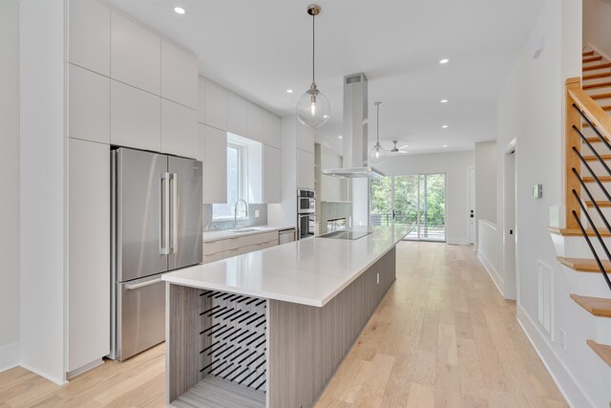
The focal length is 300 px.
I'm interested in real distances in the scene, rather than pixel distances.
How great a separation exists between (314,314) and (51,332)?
191 cm

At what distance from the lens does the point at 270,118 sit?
510 cm

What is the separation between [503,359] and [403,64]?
117 inches

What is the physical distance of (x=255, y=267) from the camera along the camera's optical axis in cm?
192

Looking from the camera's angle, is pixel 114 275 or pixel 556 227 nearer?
pixel 556 227

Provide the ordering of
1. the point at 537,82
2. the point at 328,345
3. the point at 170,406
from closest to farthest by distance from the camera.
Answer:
the point at 170,406
the point at 328,345
the point at 537,82

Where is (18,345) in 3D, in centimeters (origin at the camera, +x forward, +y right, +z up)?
(234, -221, -109)

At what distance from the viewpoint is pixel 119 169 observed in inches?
92.4

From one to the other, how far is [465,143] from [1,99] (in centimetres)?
838

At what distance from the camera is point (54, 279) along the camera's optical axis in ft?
7.00

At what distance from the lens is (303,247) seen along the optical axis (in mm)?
2693

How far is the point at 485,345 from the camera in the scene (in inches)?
103

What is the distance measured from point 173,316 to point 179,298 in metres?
0.10

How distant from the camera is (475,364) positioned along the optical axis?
231cm

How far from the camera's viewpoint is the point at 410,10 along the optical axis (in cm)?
243

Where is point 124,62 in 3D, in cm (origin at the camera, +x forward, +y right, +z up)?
(246, -146, 114)

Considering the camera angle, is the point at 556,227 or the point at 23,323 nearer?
the point at 556,227

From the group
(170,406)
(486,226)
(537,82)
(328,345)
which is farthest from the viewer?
(486,226)

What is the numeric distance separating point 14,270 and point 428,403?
3.11 meters

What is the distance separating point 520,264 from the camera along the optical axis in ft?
10.2

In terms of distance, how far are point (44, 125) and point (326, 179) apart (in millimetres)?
5439

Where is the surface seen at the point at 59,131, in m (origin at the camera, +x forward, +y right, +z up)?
(2.11, -1.70, 0.50)
